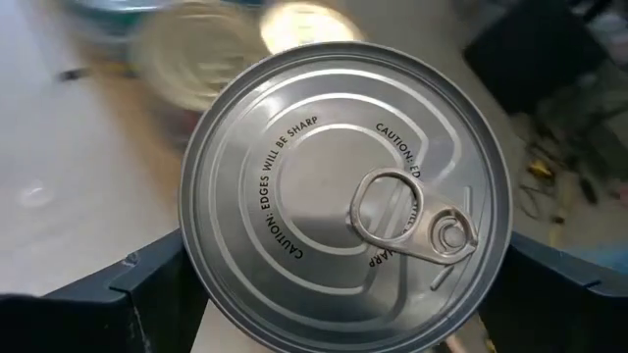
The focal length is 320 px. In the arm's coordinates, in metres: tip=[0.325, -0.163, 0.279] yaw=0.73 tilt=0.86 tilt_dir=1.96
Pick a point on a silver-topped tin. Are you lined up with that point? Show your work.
Silver-topped tin: pixel (342, 196)
Going straight down, the gripper lands at: (344, 231)
Offset right in the picture ≈ -0.016 m
Offset up in the picture ≈ -0.002 m
Picture right, in the arm's axes = (cos(yaw), sin(yaw)) = (cos(0.73), sin(0.73)) = (0.745, 0.667)
Picture up, in the arm's axes = (-sin(yaw), cos(yaw)) = (-0.667, 0.745)
Move = offset right × picture right + offset up × picture up = -0.016 × (0.745, 0.667) + (-0.002) × (-0.667, 0.745) = (-0.011, -0.012) m
New position = tip + move = (0.325, -0.163) + (-0.011, -0.012) = (0.314, -0.175) m
Distance to move = √((-0.011)² + (-0.012)²) = 0.016 m
Lined up (within 0.02 m)? 0.016 < 0.02, so yes
